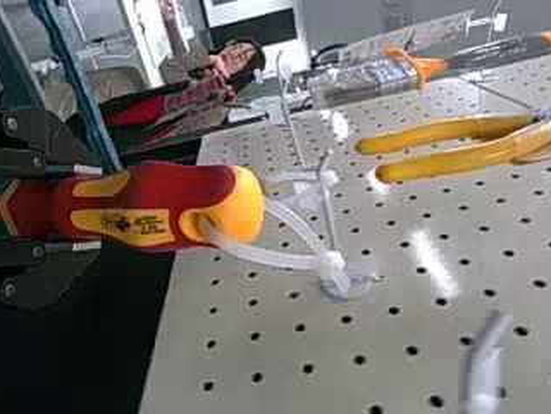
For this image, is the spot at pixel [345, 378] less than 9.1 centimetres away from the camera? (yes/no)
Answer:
No
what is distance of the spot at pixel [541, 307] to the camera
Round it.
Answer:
It's roughly 22 centimetres from the lens.
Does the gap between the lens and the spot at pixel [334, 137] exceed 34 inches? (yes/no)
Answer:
No
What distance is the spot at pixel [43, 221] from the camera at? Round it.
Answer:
Approximately 13 centimetres.
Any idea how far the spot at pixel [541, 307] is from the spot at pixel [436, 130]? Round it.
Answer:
Around 12 centimetres, point to point.
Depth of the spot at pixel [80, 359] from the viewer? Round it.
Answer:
Maybe 25 centimetres.
